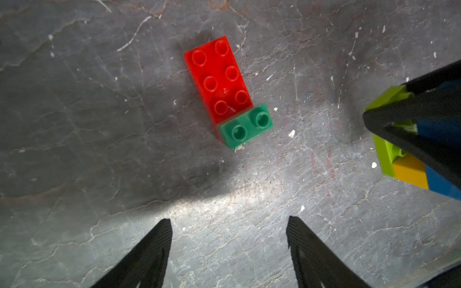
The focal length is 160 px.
the yellow brick at (x=410, y=173) left/right of gripper - Right.
the red brick at (x=218, y=77) along-axis offset from fingertips - 5.4 cm.
fingertip approach offset of the dark-green brick at (x=245, y=125) - 2.8 cm.
